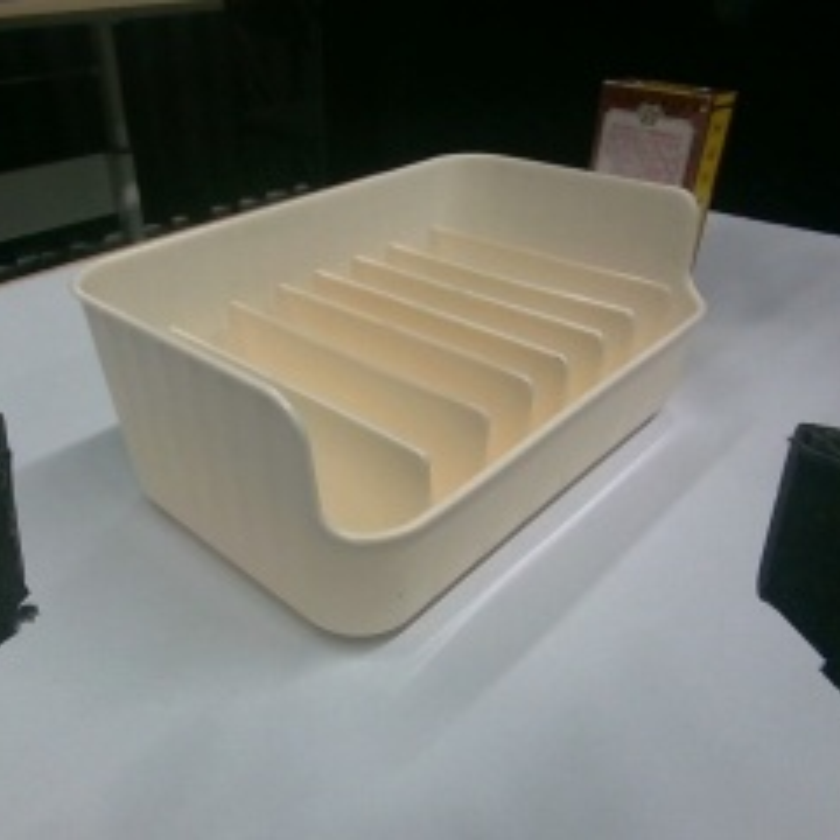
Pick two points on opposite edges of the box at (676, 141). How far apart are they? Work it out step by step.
True span ≈ 6.4 cm
Edge pixels: (600, 122), (723, 153)
Span in pixels = √((723 - 600)² + (153 - 122)²) = 127 px
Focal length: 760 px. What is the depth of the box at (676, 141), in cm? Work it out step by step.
Depth = focal length · true span / span in pixels = 760 · 6.4 / 127 = 38.3 cm
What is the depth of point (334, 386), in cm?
27.4
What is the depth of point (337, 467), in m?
0.240
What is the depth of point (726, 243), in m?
0.531
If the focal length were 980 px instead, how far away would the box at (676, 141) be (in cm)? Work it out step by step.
Depth = focal length · true span / span in pixels = 980 · 6.4 / 127 = 49.4 cm
